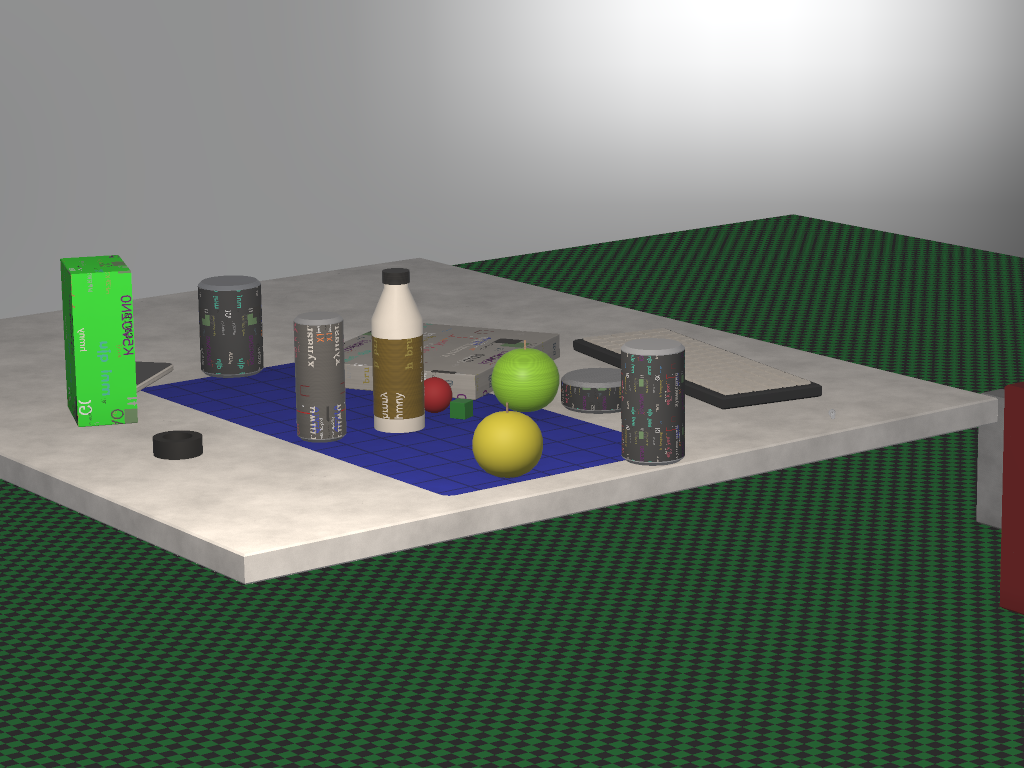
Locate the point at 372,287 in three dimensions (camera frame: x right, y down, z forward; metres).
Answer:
(-0.189, -0.131, 3.983)

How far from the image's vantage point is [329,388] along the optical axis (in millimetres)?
3128

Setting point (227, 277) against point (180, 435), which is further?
point (227, 277)

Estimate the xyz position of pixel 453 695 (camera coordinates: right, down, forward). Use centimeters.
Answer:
(-9.8, 52.0, 490.4)

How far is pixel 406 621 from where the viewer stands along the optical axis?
17.406ft

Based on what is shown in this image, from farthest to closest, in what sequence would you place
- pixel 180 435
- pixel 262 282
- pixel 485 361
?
1. pixel 262 282
2. pixel 485 361
3. pixel 180 435

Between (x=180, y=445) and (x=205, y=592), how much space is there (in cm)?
245.3

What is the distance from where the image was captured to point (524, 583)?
5524mm

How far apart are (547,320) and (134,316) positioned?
540 mm

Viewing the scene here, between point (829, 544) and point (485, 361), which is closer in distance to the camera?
point (485, 361)

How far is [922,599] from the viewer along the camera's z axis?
5.388 m

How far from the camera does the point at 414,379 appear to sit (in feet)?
10.411

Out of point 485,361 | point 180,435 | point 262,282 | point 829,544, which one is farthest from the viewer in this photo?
point 829,544

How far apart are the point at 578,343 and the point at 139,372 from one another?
0.530 meters

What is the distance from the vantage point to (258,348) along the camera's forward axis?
346.4 centimetres

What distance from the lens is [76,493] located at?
2.990 meters

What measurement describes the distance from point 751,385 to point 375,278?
886mm

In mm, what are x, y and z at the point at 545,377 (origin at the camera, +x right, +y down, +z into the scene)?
(37, -7, 3234)

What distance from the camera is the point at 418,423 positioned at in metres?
3.188

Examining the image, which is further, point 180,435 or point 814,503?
point 814,503

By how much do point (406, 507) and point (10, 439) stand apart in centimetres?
53.3

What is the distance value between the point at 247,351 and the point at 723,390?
57.5 cm

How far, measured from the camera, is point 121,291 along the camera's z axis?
3.208m
